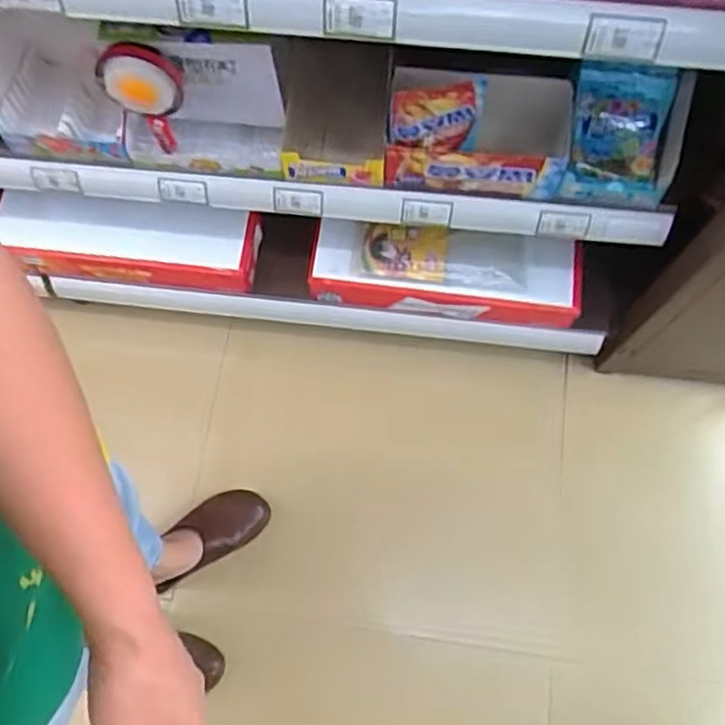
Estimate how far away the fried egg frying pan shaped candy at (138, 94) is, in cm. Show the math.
Opposite edges: (96, 63), (177, 144)
True size: about 12.9 cm
Size in pixels = sqrt((177 - 96)^2 + (144 - 63)^2) = 115 px
Focal length: about 690 px
Depth = focal length * true size / size in pixels = 690 * 12.9 / 115 = 77.4 cm
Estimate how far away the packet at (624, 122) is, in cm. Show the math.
Opposite edges: (624, 63), (624, 182)
True size: about 13.9 cm
Size in pixels = 182 - 63 = 119 px
Depth = focal length * true size / size in pixels = 690 * 13.9 / 119 = 80.6 cm
